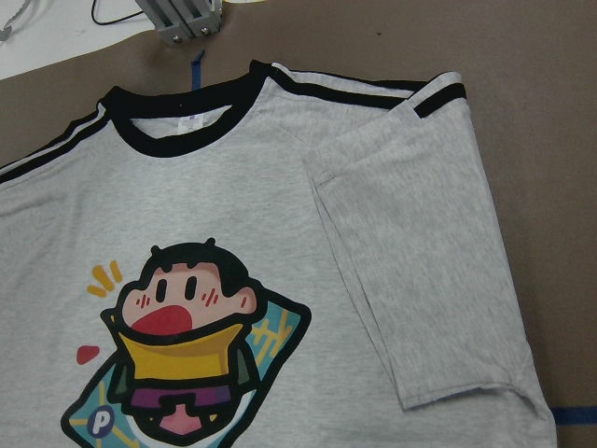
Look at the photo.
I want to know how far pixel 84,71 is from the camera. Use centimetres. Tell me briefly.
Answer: Pixel 84,71 has a depth from the camera of 48.9 centimetres.
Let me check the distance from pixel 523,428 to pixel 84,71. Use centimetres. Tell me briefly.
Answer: Between pixel 523,428 and pixel 84,71, the distance is 53.4 centimetres.
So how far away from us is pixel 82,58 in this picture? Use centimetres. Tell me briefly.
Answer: Pixel 82,58 has a depth from the camera of 49.8 centimetres.
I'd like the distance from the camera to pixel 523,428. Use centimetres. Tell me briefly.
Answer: The distance between the lens and pixel 523,428 is 26.0 centimetres.
